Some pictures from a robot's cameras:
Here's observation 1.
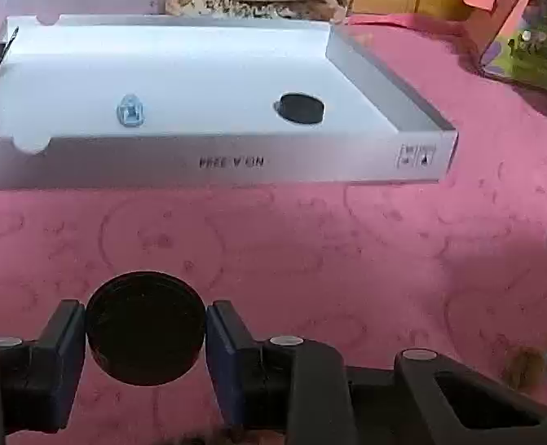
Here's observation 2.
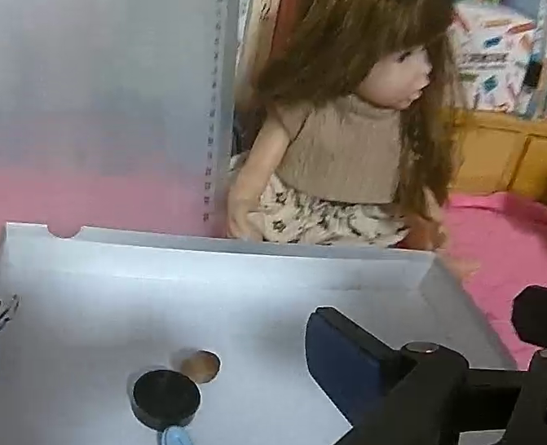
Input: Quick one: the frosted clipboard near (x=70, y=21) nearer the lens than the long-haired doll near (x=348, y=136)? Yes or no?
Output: yes
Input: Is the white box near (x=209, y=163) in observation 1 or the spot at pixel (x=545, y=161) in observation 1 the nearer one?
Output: That would be the white box near (x=209, y=163) in observation 1.
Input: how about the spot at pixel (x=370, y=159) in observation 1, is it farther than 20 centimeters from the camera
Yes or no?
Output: yes
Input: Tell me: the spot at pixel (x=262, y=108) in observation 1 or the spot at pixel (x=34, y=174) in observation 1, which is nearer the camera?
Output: The spot at pixel (x=34, y=174) in observation 1.
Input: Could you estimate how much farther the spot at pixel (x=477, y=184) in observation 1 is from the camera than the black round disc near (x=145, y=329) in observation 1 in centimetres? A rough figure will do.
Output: That's about 26 centimeters.
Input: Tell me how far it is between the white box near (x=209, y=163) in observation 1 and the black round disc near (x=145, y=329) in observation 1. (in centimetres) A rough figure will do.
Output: Estimated: 20 centimeters.
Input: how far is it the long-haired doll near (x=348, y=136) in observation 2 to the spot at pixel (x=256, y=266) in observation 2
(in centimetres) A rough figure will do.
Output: That's roughly 12 centimeters.
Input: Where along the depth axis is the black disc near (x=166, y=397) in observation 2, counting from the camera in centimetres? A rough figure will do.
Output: About 29 centimeters.
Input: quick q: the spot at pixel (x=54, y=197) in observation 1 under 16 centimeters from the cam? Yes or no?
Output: no
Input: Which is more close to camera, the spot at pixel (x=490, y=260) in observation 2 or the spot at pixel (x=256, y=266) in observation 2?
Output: That would be the spot at pixel (x=256, y=266) in observation 2.
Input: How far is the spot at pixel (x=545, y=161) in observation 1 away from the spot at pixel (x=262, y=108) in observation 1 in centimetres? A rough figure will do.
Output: Straight line: 23 centimeters.
